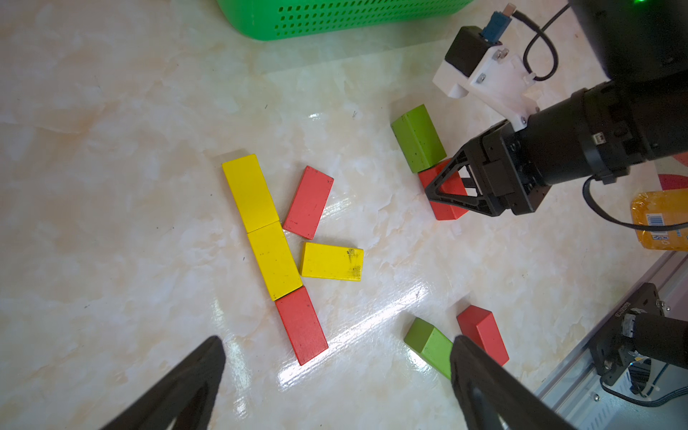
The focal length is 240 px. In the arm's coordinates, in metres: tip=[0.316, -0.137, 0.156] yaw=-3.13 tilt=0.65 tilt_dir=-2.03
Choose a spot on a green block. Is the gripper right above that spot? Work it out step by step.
Green block: pixel (417, 138)
Going straight down, the gripper lands at: (293, 286)
Gap right in the image ≈ 0.128 m
Gap up in the image ≈ 0.139 m
Image right, in the arm's axes = (cos(yaw), sin(yaw)) = (cos(-3.13), sin(-3.13)) = (-1.000, -0.012)
Image up, in the arm's axes = (-sin(yaw), cos(yaw)) = (0.012, -1.000)
Move = gap right × image right + gap up × image up = 0.128 × (-1.000, -0.012) + 0.139 × (0.012, -1.000) = (-0.126, -0.141) m
Goal = tip + move = (0.316, -0.137) + (-0.126, -0.141) = (0.190, -0.278) m
Length of the move = √((-0.126)² + (-0.141)²) = 0.189 m
Lined up (within 0.02 m)? 0.189 ≥ 0.02, so no
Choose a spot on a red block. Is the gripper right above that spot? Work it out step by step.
Red block: pixel (448, 212)
Going straight down, the gripper lands at: (293, 286)
Gap right in the image ≈ 0.167 m
Gap up in the image ≈ 0.065 m
Image right, in the arm's axes = (cos(yaw), sin(yaw)) = (cos(-3.13), sin(-3.13)) = (-1.000, -0.012)
Image up, in the arm's axes = (-sin(yaw), cos(yaw)) = (0.012, -1.000)
Move = gap right × image right + gap up × image up = 0.167 × (-1.000, -0.012) + 0.065 × (0.012, -1.000) = (-0.166, -0.067) m
Goal = tip + move = (0.316, -0.137) + (-0.166, -0.067) = (0.150, -0.204) m
Length of the move = √((-0.166)² + (-0.067)²) = 0.179 m
Lined up (within 0.02 m)? 0.179 ≥ 0.02, so no
